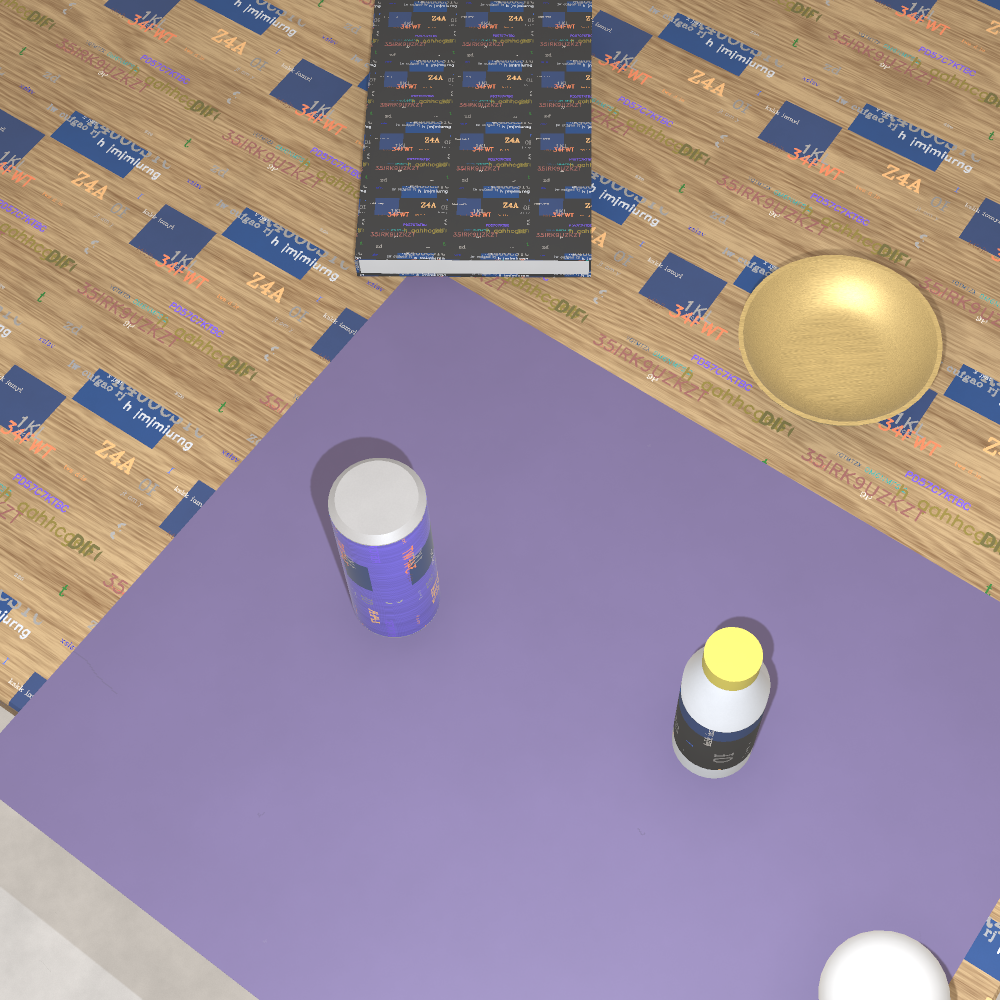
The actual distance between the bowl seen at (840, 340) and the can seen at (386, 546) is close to 0.366 metres.
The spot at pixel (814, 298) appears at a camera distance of 1.108 metres.
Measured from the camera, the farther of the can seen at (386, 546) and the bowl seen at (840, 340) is the bowl.
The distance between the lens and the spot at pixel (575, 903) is 0.939 metres.
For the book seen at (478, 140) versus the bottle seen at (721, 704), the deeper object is the book.
